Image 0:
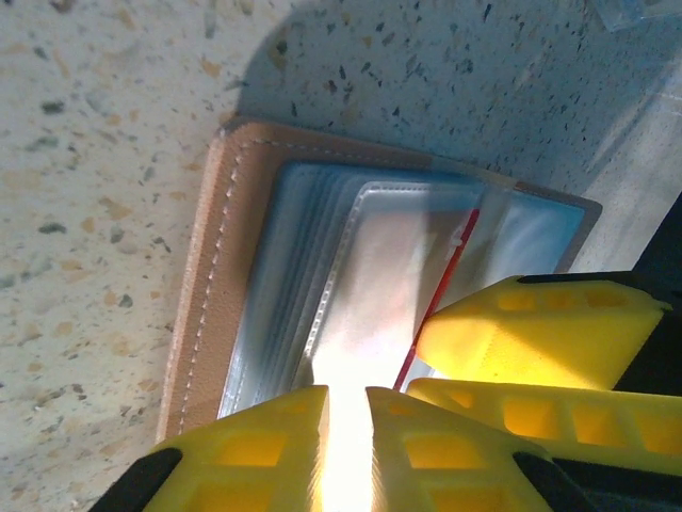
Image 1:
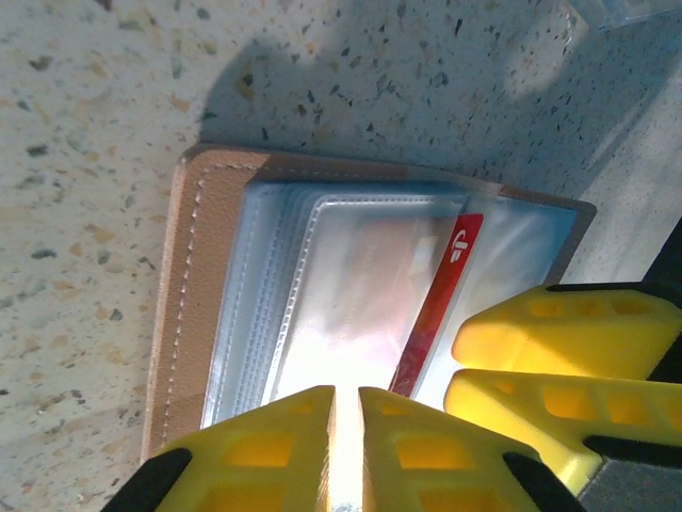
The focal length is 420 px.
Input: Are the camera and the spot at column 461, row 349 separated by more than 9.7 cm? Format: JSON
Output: {"estimate": true}
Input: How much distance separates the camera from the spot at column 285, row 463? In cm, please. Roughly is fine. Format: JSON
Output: {"estimate_cm": 7}
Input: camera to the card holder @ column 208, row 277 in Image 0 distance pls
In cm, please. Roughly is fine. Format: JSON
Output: {"estimate_cm": 7}
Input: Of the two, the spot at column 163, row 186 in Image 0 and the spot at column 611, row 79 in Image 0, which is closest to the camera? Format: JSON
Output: {"estimate": "spot at column 163, row 186 in Image 0"}
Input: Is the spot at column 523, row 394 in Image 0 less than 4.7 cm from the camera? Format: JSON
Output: {"estimate": false}
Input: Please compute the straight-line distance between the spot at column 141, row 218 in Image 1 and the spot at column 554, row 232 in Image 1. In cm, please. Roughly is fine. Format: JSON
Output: {"estimate_cm": 15}
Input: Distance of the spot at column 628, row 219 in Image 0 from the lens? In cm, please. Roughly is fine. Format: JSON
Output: {"estimate_cm": 34}
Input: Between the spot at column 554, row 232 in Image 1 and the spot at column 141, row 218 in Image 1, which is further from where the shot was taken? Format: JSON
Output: {"estimate": "spot at column 554, row 232 in Image 1"}
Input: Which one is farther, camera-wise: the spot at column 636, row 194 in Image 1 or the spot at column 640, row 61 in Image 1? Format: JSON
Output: {"estimate": "spot at column 636, row 194 in Image 1"}
